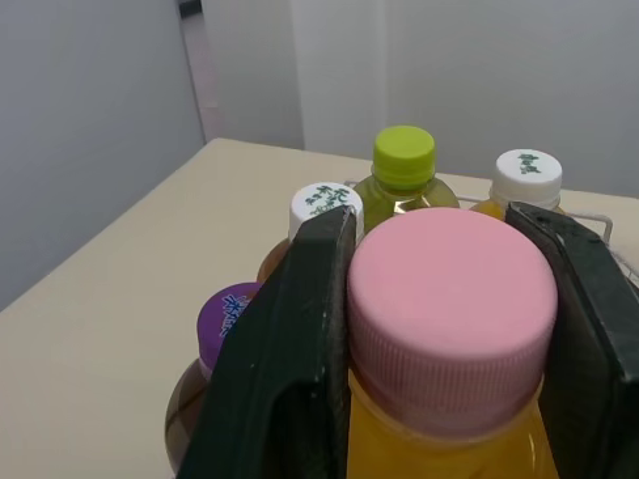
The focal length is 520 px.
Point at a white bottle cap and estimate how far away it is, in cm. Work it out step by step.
Location: (529, 176)
Edge pixels: (493, 176), (560, 180)
Apparent span = sqrt((560 - 493)**2 + (180 - 176)**2) = 67 px
Physical span ~ 2.8 cm
Depth = focal length * physical span / apparent span = 520 * 2.8 / 67 = 21.7 cm
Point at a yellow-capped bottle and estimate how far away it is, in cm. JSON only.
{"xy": [403, 183], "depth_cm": 25.5}
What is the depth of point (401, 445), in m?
0.080
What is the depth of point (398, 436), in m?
0.076
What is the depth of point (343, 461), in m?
0.064
